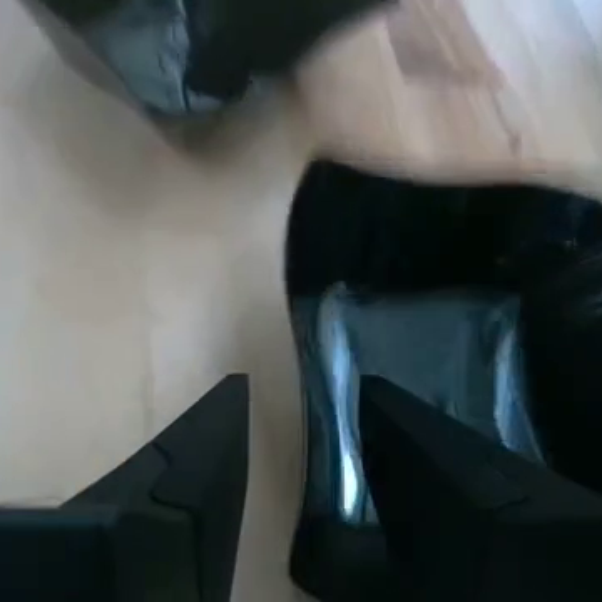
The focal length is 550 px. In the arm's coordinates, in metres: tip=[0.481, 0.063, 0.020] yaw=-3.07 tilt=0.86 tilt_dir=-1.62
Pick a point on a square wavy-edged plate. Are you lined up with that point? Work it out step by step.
Square wavy-edged plate: at (504, 318)
Where the gripper would land, going straight down: (287, 428)
Error right in the picture ≈ 0.055 m
Error up in the picture ≈ 0.027 m
Picture right, in the arm's axes = (cos(yaw), sin(yaw)) = (cos(-3.07), sin(-3.07)) = (-0.997, -0.072)
Picture up, in the arm's axes = (-sin(yaw), cos(yaw)) = (0.072, -0.997)
Move = error right * picture right + error up * picture up = 0.055 * (-0.997, -0.072) + 0.027 * (0.072, -0.997) = (-0.053, -0.031) m
New position = tip + move = (0.481, 0.063) + (-0.053, -0.031) = (0.428, 0.032) m
Length of the move = sqrt((-0.053)^2 + (-0.031)^2) = 0.061 m
Lined up (within 0.02 m)? 0.061 >= 0.02, so no
